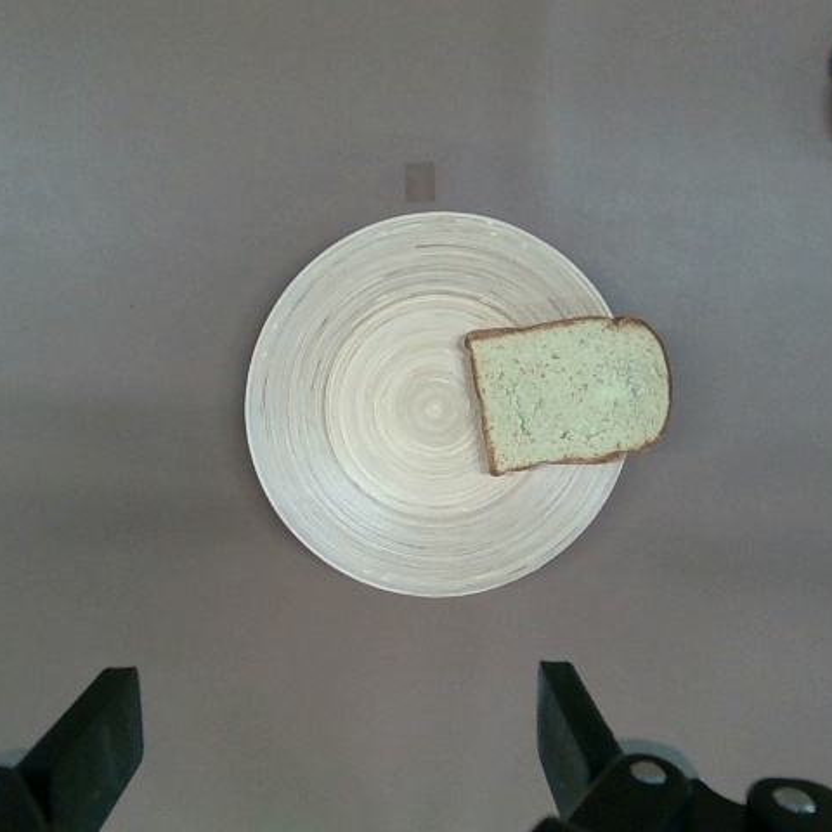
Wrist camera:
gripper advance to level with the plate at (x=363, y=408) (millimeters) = 389
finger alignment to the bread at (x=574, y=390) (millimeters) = right: 152; up: 57
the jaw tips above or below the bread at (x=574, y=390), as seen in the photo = below
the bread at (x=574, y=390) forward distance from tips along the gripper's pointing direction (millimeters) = 346
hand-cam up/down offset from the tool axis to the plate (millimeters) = up: 41
